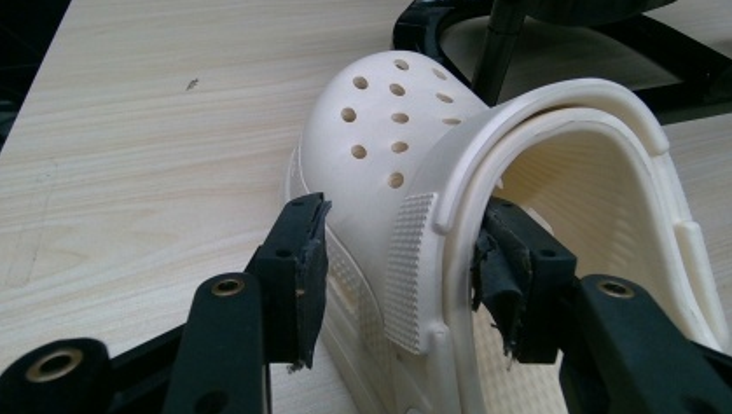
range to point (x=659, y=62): 33.3 centimeters
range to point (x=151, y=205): 20.6 centimeters
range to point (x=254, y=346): 5.6 centimeters
